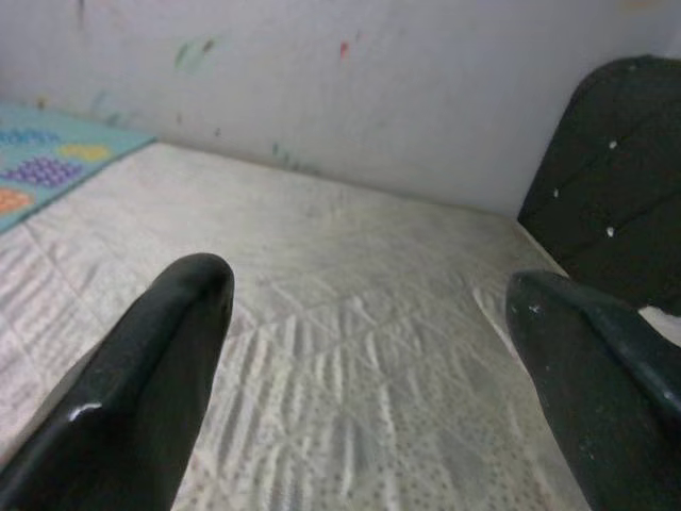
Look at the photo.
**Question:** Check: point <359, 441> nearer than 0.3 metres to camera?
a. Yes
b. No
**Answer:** b

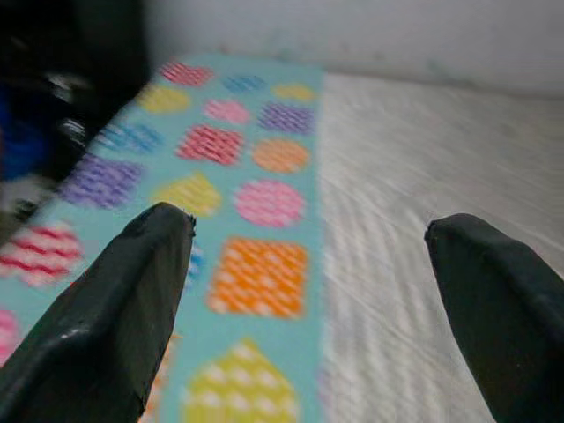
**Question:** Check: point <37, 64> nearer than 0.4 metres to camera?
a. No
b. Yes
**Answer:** a

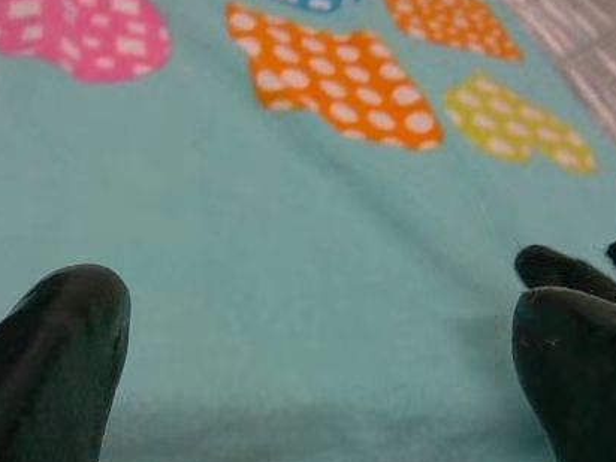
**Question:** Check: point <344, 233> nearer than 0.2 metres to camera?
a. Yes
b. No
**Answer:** b

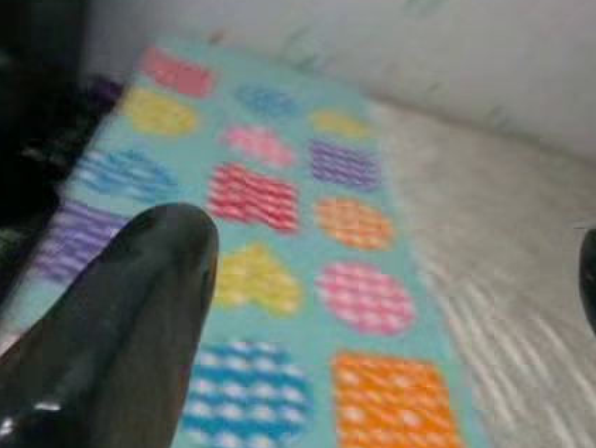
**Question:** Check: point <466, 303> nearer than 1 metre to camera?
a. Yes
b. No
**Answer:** a

